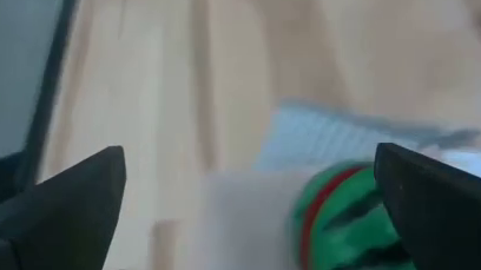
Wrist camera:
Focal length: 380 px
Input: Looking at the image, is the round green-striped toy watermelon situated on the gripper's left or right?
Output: right
